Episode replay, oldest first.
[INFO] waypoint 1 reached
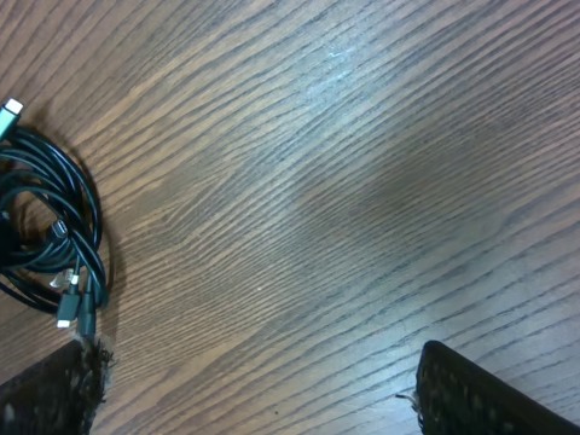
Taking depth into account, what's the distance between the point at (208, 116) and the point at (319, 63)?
0.068 meters
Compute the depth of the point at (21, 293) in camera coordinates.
0.275 meters
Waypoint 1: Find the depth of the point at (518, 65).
0.186 meters
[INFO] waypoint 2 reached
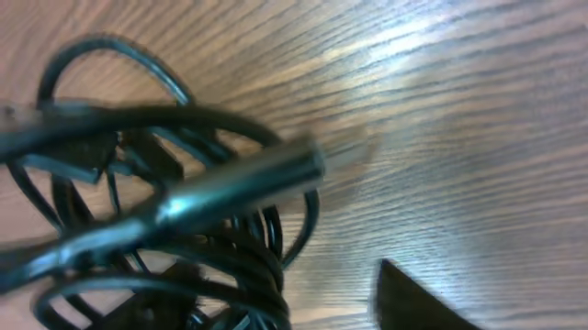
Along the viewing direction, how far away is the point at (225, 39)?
0.190 meters
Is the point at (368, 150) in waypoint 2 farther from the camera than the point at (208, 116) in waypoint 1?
No
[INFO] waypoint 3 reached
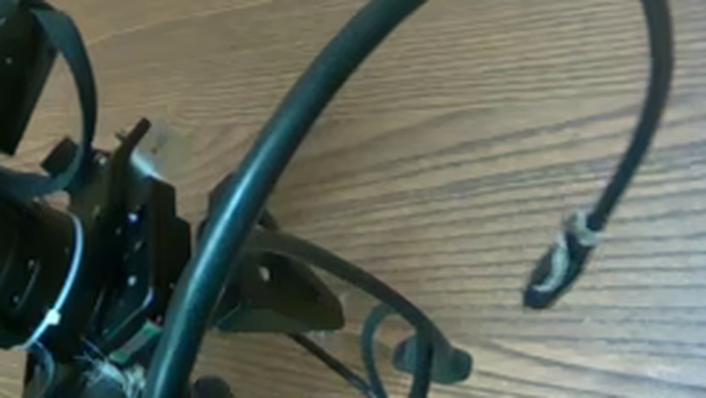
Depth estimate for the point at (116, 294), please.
0.329 meters
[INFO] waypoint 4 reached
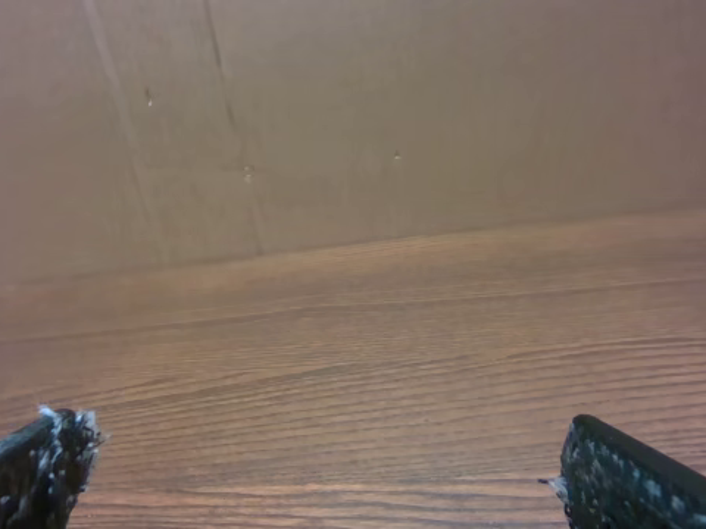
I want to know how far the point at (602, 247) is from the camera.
0.531 meters
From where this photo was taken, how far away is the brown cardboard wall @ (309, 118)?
0.574 meters
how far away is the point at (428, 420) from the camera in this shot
0.340 meters
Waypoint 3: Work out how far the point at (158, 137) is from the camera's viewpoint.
0.404 meters
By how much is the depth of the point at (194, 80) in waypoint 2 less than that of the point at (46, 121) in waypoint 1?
0.037 meters
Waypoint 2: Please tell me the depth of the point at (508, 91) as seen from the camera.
0.139 meters
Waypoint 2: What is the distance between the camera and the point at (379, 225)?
0.180 meters
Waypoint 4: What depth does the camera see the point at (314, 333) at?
0.460 meters
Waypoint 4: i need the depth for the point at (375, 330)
0.451 meters
